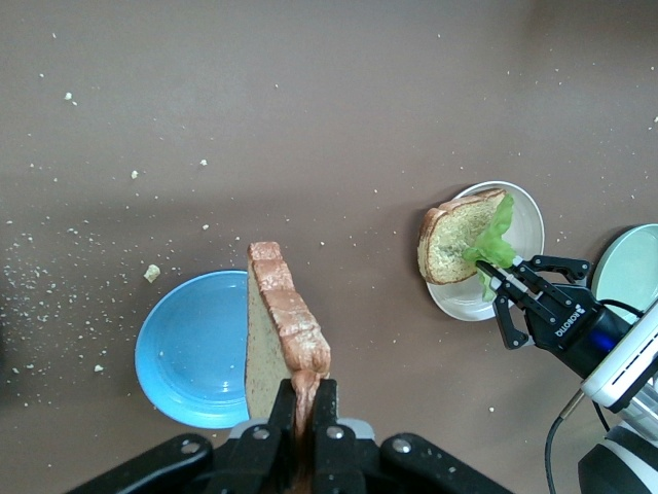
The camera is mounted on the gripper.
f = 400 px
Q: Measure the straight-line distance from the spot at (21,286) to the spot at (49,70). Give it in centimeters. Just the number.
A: 20.7
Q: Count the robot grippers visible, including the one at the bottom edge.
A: There are two robot grippers visible.
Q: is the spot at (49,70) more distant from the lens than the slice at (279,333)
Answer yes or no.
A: Yes
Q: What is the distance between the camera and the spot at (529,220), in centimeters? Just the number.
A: 55.9
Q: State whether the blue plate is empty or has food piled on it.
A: empty
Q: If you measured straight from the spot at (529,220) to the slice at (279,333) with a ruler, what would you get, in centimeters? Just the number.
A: 50.5
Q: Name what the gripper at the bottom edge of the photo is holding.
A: a slice of bread
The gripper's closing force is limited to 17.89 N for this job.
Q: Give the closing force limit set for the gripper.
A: 17.89 N
